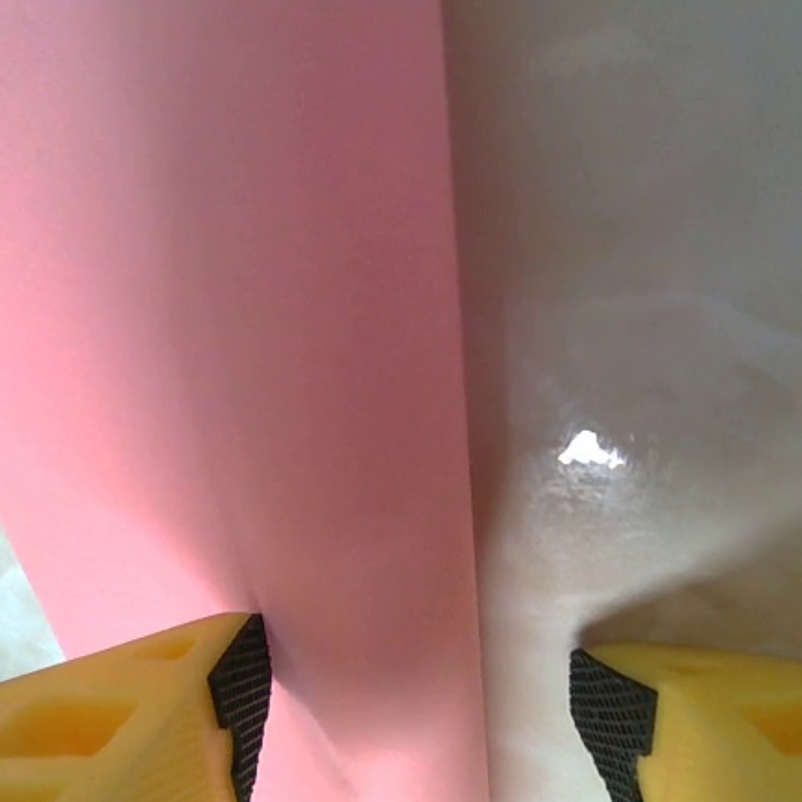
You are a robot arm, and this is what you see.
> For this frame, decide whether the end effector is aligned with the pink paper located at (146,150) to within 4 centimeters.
no
